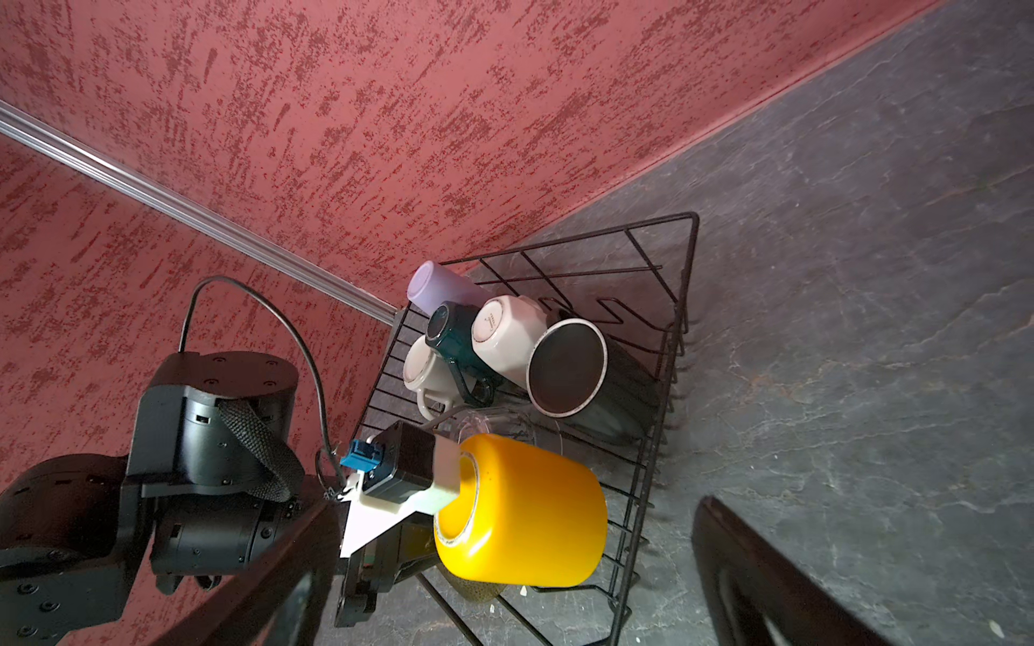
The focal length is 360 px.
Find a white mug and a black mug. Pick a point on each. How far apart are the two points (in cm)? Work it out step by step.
White mug: pixel (508, 328), depth ~ 34.9 cm
Black mug: pixel (590, 386), depth ~ 27.2 cm
Gap across the image ~ 7.3 cm
Depth gap = 34.9 - 27.2 = 7.7 cm
Distance = sqrt(gap across the image**2 + depth gap**2) = sqrt(7.3**2 + 7.7**2) = 10.6 cm
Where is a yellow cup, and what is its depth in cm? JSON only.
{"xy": [522, 528], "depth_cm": 21.4}
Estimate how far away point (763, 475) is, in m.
0.278
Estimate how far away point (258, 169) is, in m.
0.618
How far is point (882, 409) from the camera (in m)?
0.247
